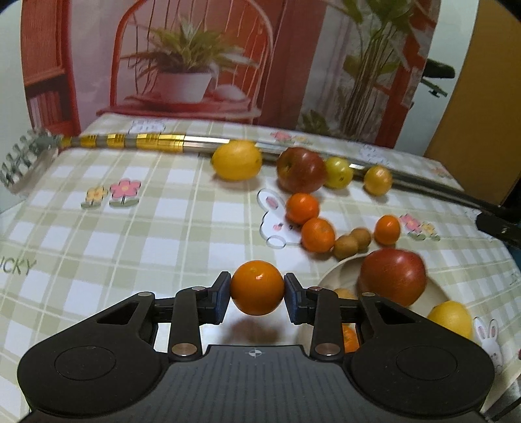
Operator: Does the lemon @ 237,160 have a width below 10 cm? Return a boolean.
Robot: true
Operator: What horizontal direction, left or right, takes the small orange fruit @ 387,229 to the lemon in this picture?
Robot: left
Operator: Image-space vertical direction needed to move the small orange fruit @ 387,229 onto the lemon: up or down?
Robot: up
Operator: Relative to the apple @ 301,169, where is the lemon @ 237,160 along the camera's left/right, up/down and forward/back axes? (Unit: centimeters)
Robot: 7.6 cm left; 1.0 cm up; 0.1 cm back
